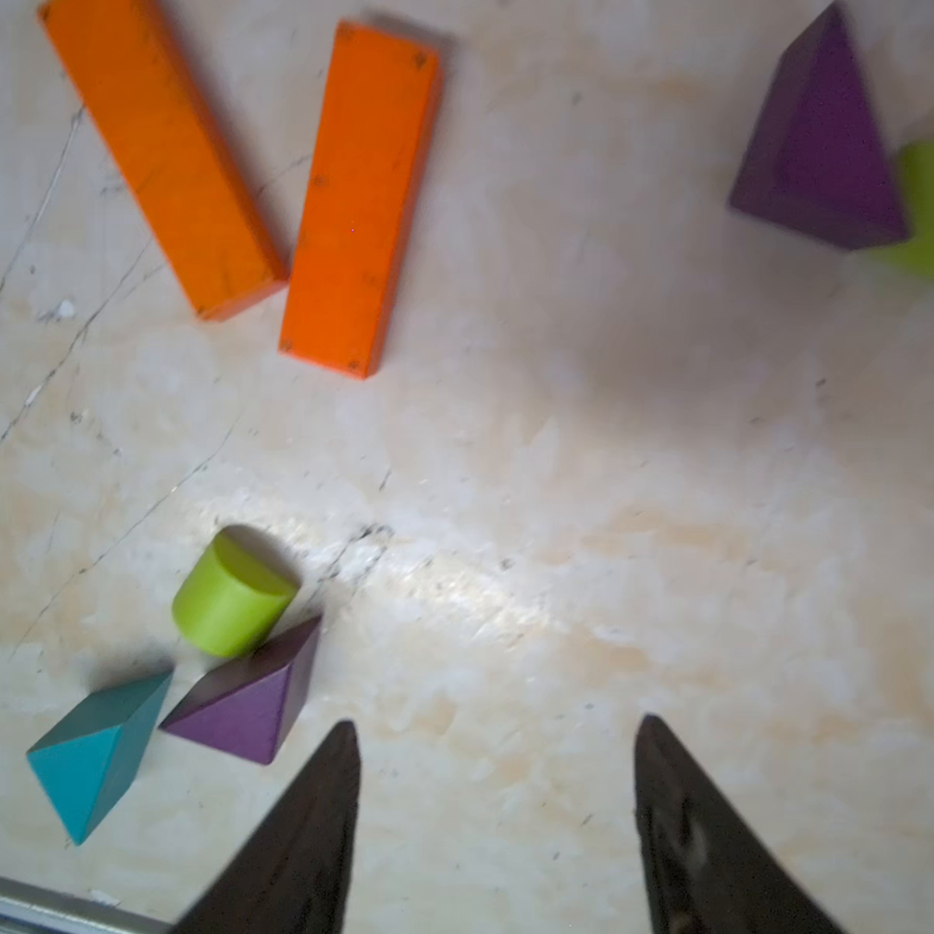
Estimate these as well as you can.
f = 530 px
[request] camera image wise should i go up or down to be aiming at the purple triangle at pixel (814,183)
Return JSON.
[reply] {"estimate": "up"}
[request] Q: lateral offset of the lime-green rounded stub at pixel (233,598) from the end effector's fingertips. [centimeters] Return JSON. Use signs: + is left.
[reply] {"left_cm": 9.0}
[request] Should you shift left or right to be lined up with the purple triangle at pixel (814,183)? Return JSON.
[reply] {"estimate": "right"}
